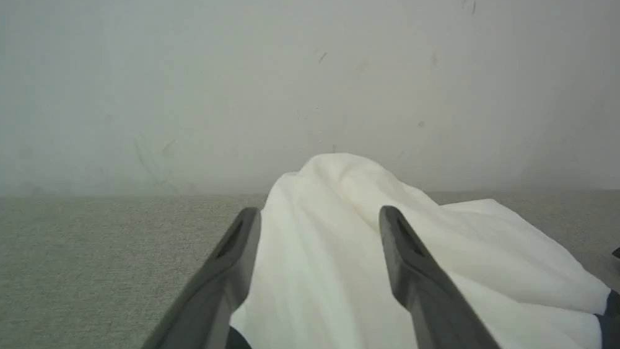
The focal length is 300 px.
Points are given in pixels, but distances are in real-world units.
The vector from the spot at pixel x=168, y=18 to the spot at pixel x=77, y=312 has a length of 29.0cm.
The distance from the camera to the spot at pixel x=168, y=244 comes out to 25.8cm.
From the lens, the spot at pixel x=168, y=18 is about 33.5cm away.
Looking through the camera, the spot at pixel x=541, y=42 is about 37.7cm away.
